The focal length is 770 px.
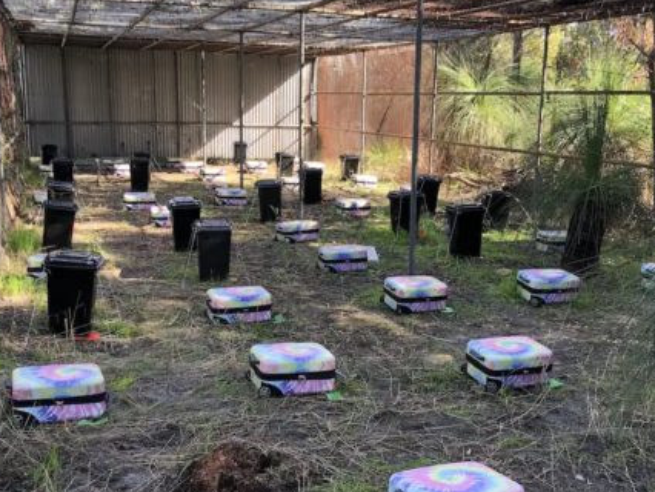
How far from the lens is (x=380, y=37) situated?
11.8 metres

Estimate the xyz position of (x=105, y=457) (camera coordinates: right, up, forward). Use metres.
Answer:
(-0.97, -0.92, 3.34)

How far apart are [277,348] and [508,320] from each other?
217 centimetres

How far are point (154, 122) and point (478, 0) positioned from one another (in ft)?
36.6

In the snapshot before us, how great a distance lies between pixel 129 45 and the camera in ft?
53.5

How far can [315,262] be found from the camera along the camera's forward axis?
7604 millimetres

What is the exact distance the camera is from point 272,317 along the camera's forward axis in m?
5.57

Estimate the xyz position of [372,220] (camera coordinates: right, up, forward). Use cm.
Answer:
(61, 34, 1040)

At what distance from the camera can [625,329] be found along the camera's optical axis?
3192 mm

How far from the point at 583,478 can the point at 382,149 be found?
515 inches

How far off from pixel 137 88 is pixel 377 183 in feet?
21.1

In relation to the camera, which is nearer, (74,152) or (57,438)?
(57,438)

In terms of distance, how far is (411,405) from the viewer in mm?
4033

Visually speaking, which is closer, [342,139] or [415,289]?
[415,289]

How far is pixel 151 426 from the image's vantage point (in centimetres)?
368

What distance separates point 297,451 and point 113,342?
2.00 meters

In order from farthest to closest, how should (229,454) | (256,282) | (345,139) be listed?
1. (345,139)
2. (256,282)
3. (229,454)

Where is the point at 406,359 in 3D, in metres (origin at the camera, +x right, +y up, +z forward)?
(0.50, -0.71, 4.79)

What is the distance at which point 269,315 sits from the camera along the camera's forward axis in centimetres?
546

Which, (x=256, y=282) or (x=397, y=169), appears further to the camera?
(x=397, y=169)

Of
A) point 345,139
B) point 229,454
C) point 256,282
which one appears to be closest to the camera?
point 229,454

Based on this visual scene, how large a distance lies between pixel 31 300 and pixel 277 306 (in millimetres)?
1823

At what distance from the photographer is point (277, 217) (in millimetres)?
9860
